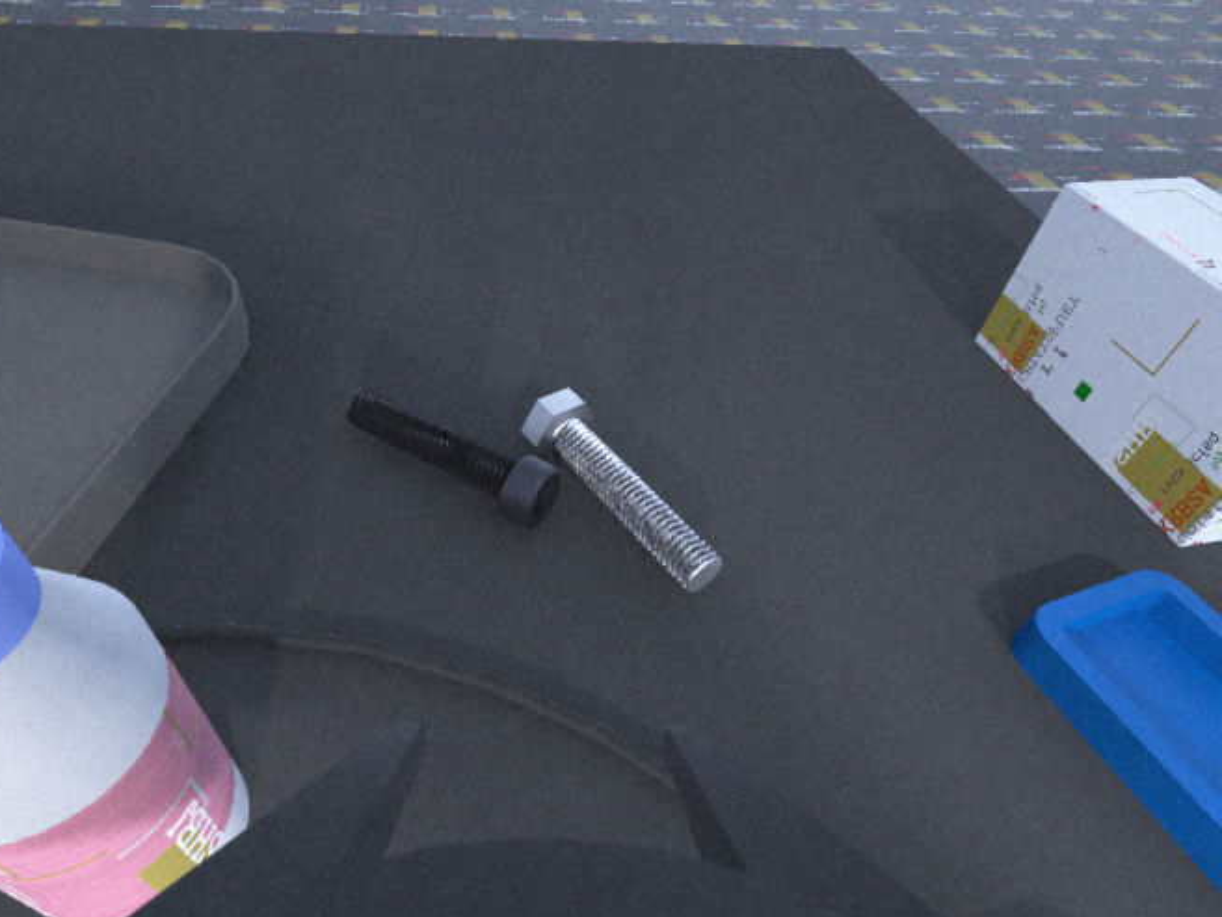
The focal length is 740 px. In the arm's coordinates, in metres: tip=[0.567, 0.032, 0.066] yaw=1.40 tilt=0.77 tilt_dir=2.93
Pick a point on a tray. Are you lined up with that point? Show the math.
Tray: at (1159, 677)
Spot straight below the gripper: (532, 842)
Error right in the image ≈ 0.201 m
Error up in the image ≈ 0.056 m
Image right, in the arm's axes = (cos(yaw), sin(yaw)) = (cos(1.40), sin(1.40)) = (0.170, 0.985)
Image up, in the arm's axes = (-sin(yaw), cos(yaw)) = (-0.985, 0.170)
Move = error right * image right + error up * image up = 0.201 * (0.170, 0.985) + 0.056 * (-0.985, 0.170) = (-0.021, 0.208) m
Goal = tip + move = (0.567, 0.032) + (-0.021, 0.208) = (0.546, 0.240) m
Distance to move = sqrt((-0.021)^2 + 0.208^2) = 0.209 m
Lined up (within 0.02 m)? 0.209 >= 0.02, so no
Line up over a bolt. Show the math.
Bolt: at (618, 486)
Spot straight below the gripper: (532, 842)
Error right in the image ≈ 0.027 m
Error up in the image ≈ 0.115 m
Image right, in the arm's axes = (cos(yaw), sin(yaw)) = (cos(1.40), sin(1.40)) = (0.170, 0.985)
Image up, in the arm's axes = (-sin(yaw), cos(yaw)) = (-0.985, 0.170)
Move = error right * image right + error up * image up = 0.027 * (0.170, 0.985) + 0.115 * (-0.985, 0.170) = (-0.109, 0.046) m
Goal = tip + move = (0.567, 0.032) + (-0.109, 0.046) = (0.458, 0.078) m
Distance to move = sqrt((-0.109)^2 + 0.046^2) = 0.118 m
Lined up before the move (within 0.02 m)? 0.118 >= 0.02, so no
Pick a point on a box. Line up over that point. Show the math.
Box: at (1128, 339)
Spot straight below the gripper: (532, 842)
Error right in the image ≈ 0.228 m
Error up in the image ≈ 0.181 m
Image right, in the arm's axes = (cos(yaw), sin(yaw)) = (cos(1.40), sin(1.40)) = (0.170, 0.985)
Image up, in the arm's axes = (-sin(yaw), cos(yaw)) = (-0.985, 0.170)
Move = error right * image right + error up * image up = 0.228 * (0.170, 0.985) + 0.181 * (-0.985, 0.170) = (-0.140, 0.255) m
Goal = tip + move = (0.567, 0.032) + (-0.140, 0.255) = (0.427, 0.287) m
Distance to move = sqrt((-0.140)^2 + 0.255^2) = 0.291 m
Lined up before the move (within 0.02 m)? 0.291 >= 0.02, so no
